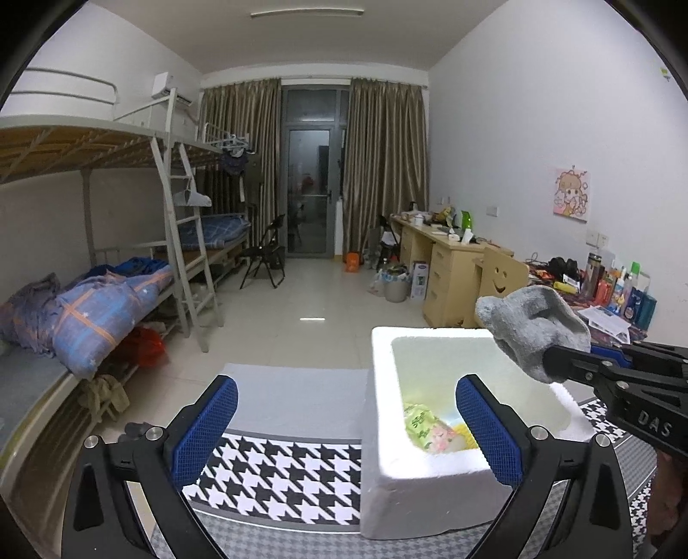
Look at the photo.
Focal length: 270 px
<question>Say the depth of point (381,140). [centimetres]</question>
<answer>Estimated at 314.8 centimetres.</answer>
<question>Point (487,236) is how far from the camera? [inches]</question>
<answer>The camera is 81.3 inches from point (487,236).</answer>
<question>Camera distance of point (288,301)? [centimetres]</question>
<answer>246.8 centimetres.</answer>
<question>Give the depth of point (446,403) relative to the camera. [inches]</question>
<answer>About 11.2 inches.</answer>
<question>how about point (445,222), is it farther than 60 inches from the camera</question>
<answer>Yes</answer>
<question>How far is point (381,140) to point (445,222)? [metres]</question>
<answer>About 1.583 metres, straight-line.</answer>
